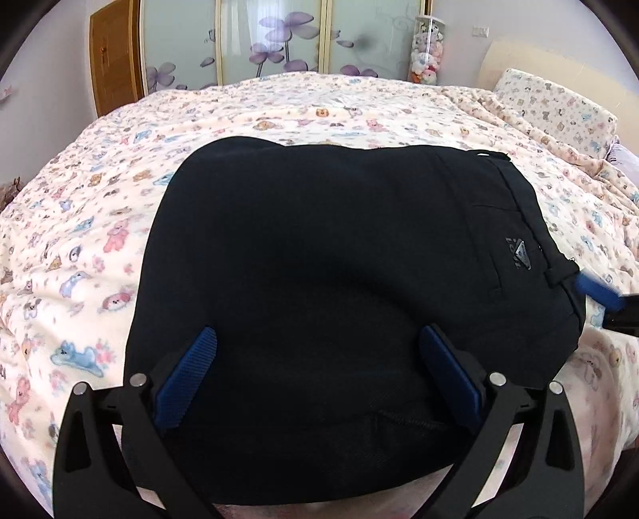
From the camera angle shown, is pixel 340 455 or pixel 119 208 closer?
pixel 340 455

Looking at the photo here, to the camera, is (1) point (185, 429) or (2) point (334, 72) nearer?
(1) point (185, 429)

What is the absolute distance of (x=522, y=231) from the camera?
0.14m

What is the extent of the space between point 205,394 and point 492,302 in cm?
15.5

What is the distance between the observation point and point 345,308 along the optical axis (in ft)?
0.36

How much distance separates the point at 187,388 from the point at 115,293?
0.12 meters

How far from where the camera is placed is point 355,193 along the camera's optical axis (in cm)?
14.5

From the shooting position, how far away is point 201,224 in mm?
127

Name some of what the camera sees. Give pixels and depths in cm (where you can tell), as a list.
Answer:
- pants [340,304]: 11.2 cm
- bed stand sliding wardrobe doors [280,40]
- wooden door [116,56]
- matching pillow [555,108]

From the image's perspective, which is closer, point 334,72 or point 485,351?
point 485,351

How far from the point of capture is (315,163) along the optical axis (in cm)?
15.4

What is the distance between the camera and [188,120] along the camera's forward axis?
43.7 centimetres

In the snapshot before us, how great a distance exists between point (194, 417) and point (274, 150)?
0.557 feet

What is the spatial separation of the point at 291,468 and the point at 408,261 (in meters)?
0.11

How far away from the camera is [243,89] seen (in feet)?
2.48

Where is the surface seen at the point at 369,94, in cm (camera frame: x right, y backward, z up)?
(17.1, -67.5, 55.7)

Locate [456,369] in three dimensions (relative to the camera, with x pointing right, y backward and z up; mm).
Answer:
(50, -72, -40)

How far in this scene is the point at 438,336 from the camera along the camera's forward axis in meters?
0.09
